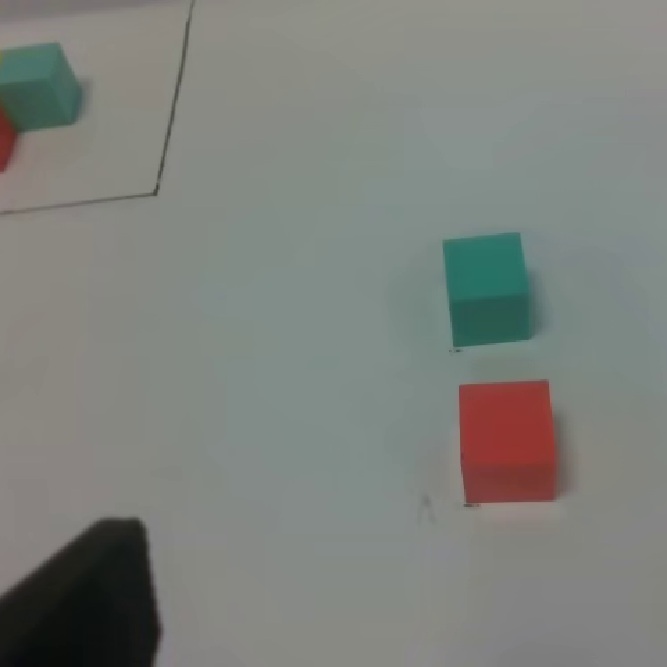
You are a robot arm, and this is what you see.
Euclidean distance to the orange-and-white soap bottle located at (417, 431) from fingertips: Not found
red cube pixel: (509, 439)
